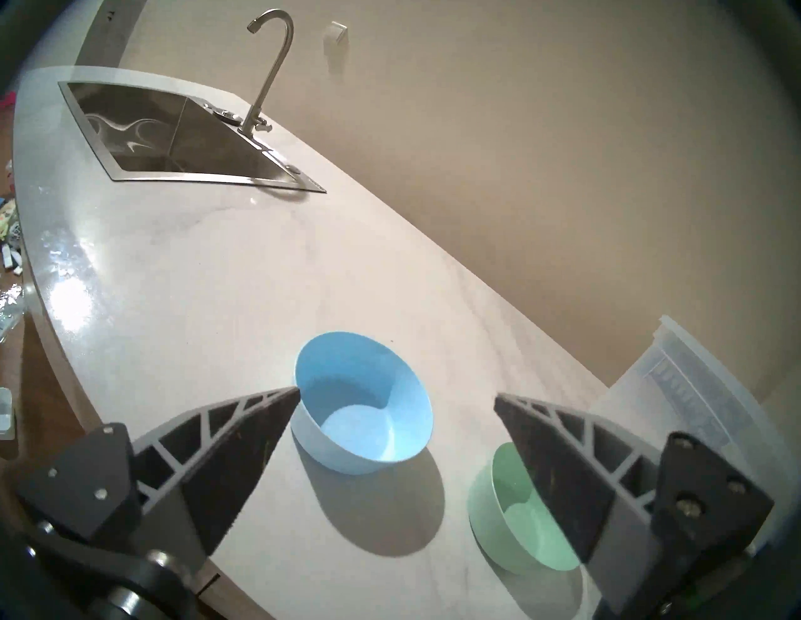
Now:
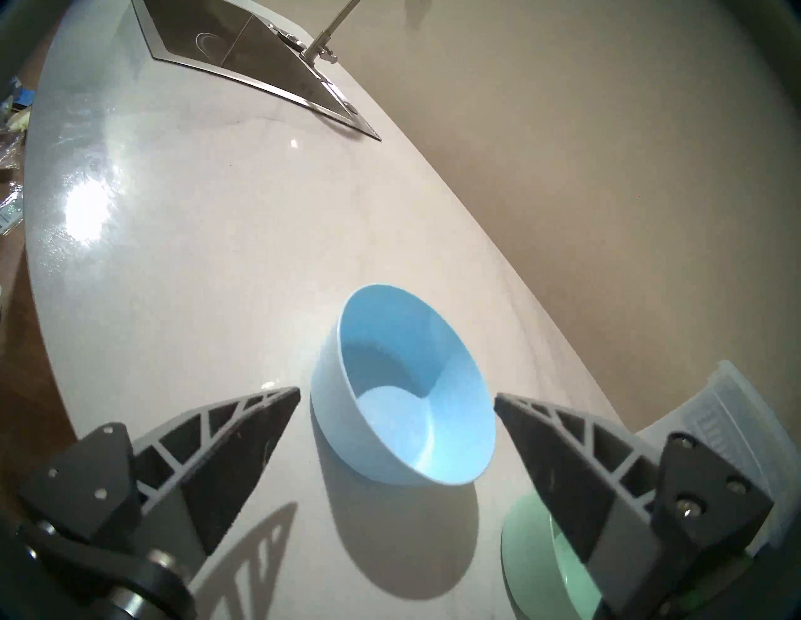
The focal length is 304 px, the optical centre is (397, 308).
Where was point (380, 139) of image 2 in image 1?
[324, 191]
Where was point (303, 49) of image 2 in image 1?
[240, 123]
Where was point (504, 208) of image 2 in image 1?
[456, 218]
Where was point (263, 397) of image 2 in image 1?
on the gripper
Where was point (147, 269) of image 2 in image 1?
[157, 360]
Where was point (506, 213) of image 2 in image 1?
[459, 222]
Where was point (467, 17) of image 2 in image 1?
[382, 50]
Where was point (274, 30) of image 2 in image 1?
[210, 110]
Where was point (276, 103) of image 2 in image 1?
[223, 190]
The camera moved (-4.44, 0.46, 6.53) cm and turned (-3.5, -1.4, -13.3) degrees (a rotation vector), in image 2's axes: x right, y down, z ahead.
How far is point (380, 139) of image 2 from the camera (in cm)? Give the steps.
Same point in image 1: (324, 191)
Lens distortion: small
Without the rotation = (324, 191) rotated by (3.5, 1.4, 13.3) degrees = (361, 157)
Parallax in x = 361 - 380 = -19 px
Pixels from centre = 361 - 397 = -36 px
Depth = (focal length × move right - pixels from centre × move ahead) / parallax = (304 × (-4.44) - (-36) × 6.53) / (-19) = (-1349.76 - (-235.08)) / (-19) = -1114.68 / (-19) = 58.7 cm
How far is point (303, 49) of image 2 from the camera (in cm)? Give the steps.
Same point in image 1: (240, 123)
Lens distortion: too large to triangulate
Depth ≈ 62.2 cm
